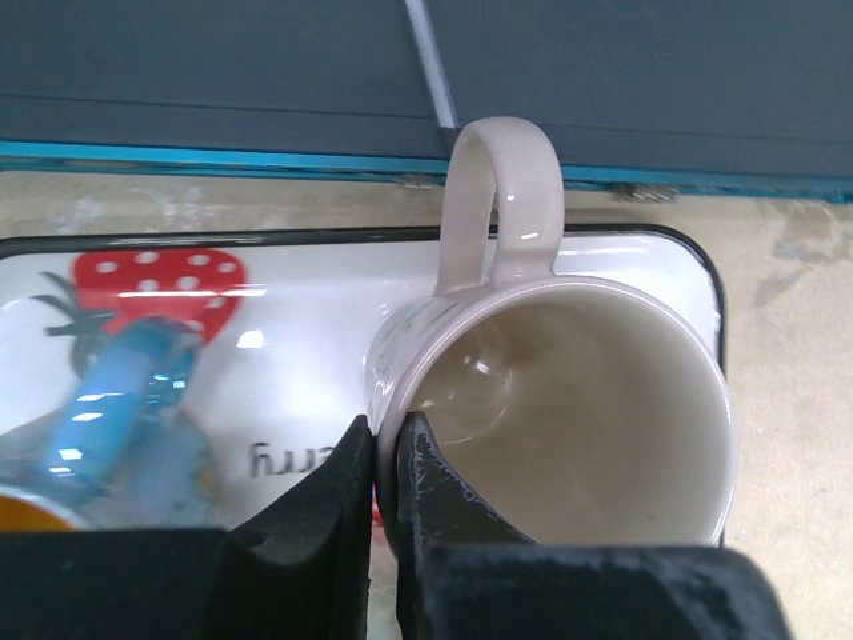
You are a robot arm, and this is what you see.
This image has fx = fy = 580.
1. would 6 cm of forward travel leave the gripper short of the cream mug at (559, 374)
nope
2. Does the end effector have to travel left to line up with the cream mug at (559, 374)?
nope
